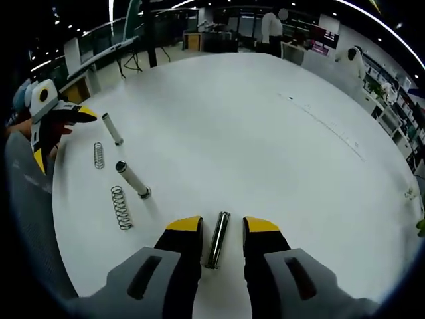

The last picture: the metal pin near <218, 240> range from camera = 11.2 cm
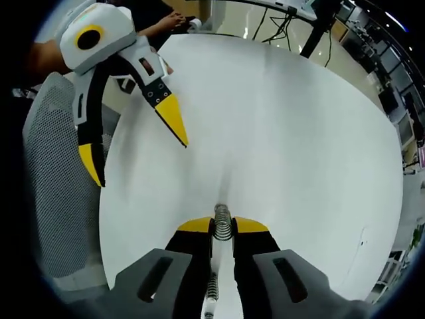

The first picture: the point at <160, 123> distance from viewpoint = 22.4 cm
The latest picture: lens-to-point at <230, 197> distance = 17.5 cm
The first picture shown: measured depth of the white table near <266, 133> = 21.6 cm
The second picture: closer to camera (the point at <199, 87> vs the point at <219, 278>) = The point at <219, 278>
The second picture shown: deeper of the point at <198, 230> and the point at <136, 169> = The point at <136, 169>
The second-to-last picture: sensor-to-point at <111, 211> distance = 12.5 cm
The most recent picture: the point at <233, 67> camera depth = 22.9 cm
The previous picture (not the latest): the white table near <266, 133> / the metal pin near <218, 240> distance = 17.4 cm
